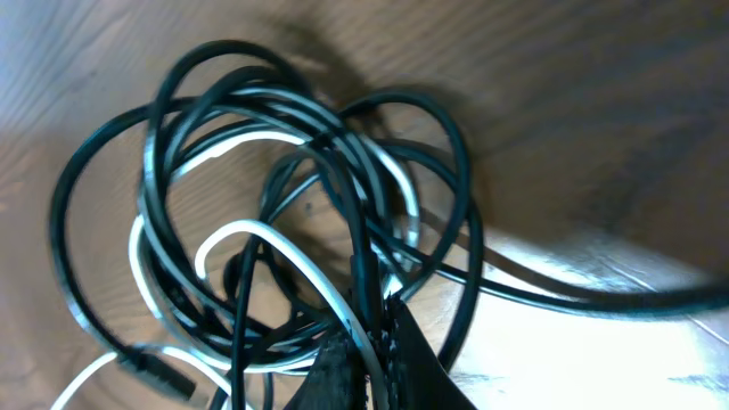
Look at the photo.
Input: Say the depth of pixel 54,52. Give it in inches.
Output: I'd say 11.0 in.
Input: Along the viewing direction, how far away is pixel 529,285 (inches)?
Output: Roughly 4.7 in.
Input: Estimate how far from the lens pixel 384,379 is. Give it in inches.
Output: 2.5 in, roughly.
